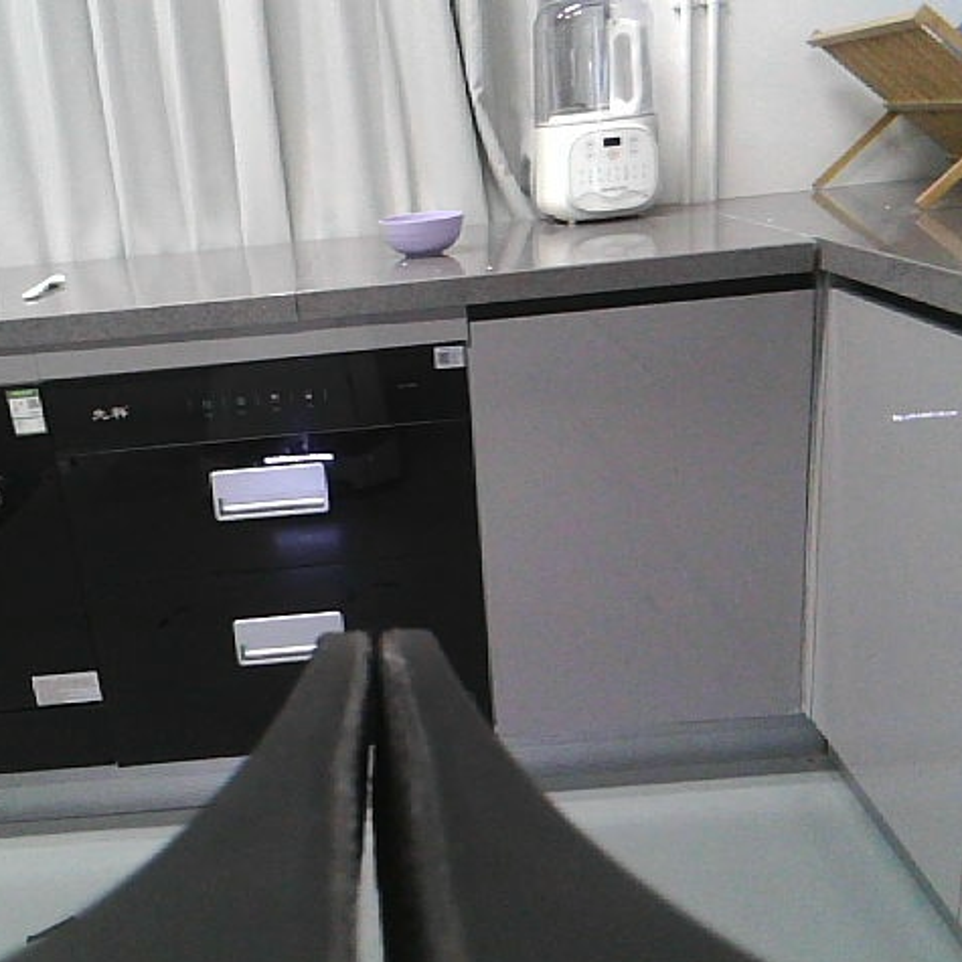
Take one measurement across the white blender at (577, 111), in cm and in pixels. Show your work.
True size ≈ 18.6 cm
Edges: (537, 111), (651, 111)
Size in the image = 651 − 537 = 114 px
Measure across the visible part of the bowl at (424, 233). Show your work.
True size ≈ 11.6 cm
Edges: (383, 233), (458, 233)
Size in the image = 458 − 383 = 75 px
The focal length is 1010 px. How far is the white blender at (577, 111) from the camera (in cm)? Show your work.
Distance from the camera = focal length × true size ÷ size in the image = 1010 × 18.6 ÷ 114 = 164.8 cm
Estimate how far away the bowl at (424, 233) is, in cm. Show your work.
Distance from the camera = focal length × true size ÷ size in the image = 1010 × 11.6 ÷ 75 = 156.2 cm
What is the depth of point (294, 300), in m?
1.329
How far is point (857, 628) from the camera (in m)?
1.336
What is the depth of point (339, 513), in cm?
147.6
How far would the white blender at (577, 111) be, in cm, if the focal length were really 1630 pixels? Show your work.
Distance from the camera = focal length × true size ÷ size in the image = 1630 × 18.6 ÷ 114 = 265.9 cm
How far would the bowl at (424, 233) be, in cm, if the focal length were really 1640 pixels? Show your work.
Distance from the camera = focal length × true size ÷ size in the image = 1640 × 11.6 ÷ 75 = 253.7 cm
